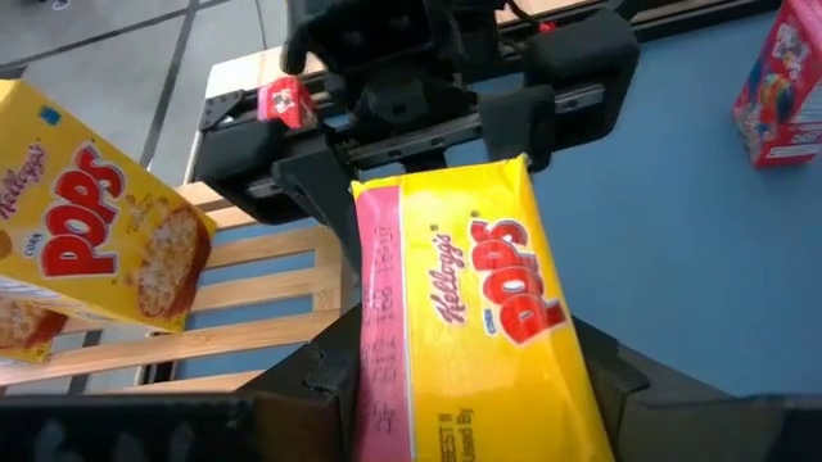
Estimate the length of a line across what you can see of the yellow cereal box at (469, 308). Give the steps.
Actual size ≈ 3.7 cm
Endpoints: (362, 310), (566, 308)
Size in pixels = √((566 − 362)² + (310 − 308)²) = 204 px
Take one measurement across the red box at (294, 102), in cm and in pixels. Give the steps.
Actual size ≈ 5.2 cm
Endpoints: (258, 102), (314, 102)
Size in pixels = 314 − 258 = 56 px
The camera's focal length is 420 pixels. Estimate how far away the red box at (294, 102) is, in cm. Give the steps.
Distance from the camera = focal length × actual size / size in pixels = 420 × 5.2 / 56 = 39.0 cm
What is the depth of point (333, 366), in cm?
6.5
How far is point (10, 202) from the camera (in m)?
0.157
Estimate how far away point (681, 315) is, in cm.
33.0
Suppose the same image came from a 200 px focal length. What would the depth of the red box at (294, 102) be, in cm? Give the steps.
Distance from the camera = focal length × actual size / size in pixels = 200 × 5.2 / 56 = 18.6 cm
